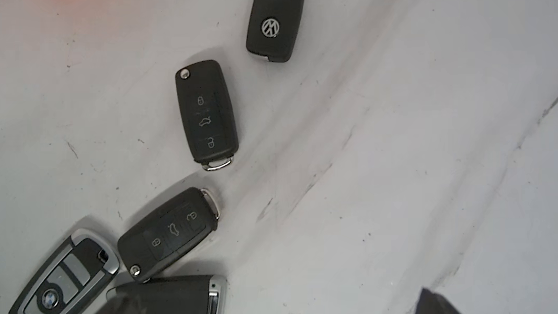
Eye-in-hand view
**gripper aperture needed for the car key at (x=163, y=236)? I need it in meters.**
0.034

**What's the overall length of the car key at (x=163, y=236)? I need it in meters.**
0.068

**Let me know the depth of the black three-button flip-key fob at (x=275, y=18). I need it in meters.**
0.244

